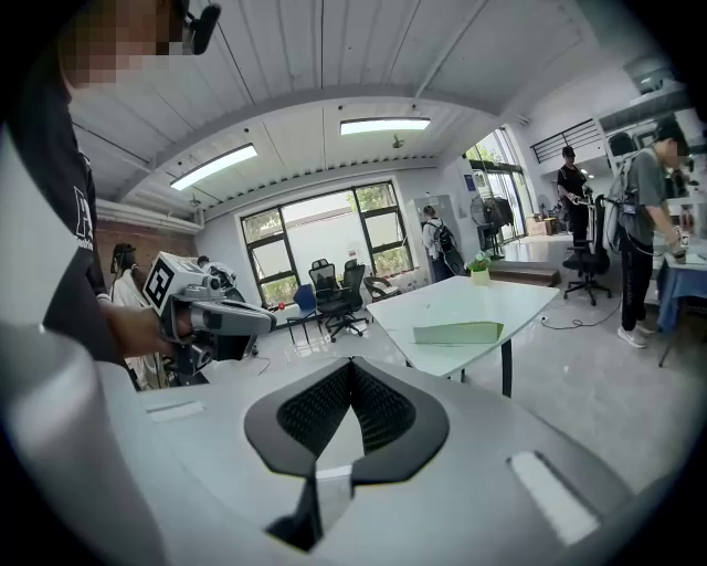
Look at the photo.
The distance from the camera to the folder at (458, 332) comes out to 0.42 metres.
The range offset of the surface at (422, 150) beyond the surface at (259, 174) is 0.52 metres.
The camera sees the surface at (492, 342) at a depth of 0.36 metres.
